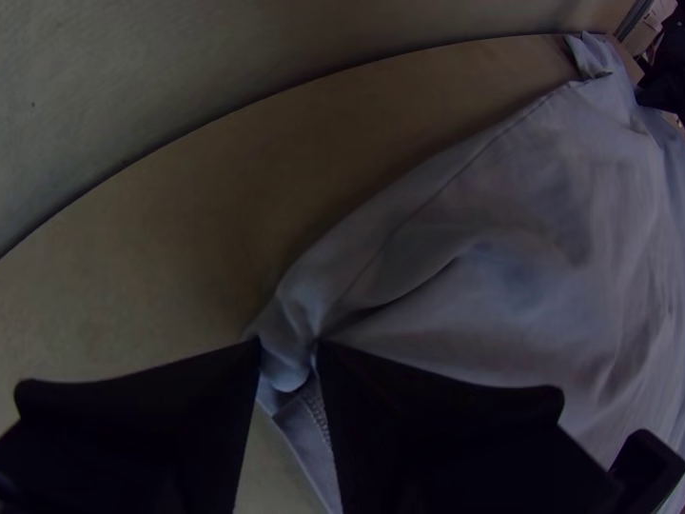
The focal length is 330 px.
Query: In this picture, how far from the camera is the point at (183, 43) in centimeters?
Result: 10.9 centimeters
Query: What's the distance to the point at (556, 379) from the camera position in centimeters?
Result: 13.2 centimeters
Query: What's the z-distance of the point at (33, 157) from the camera in centimeters?
Result: 9.6 centimeters
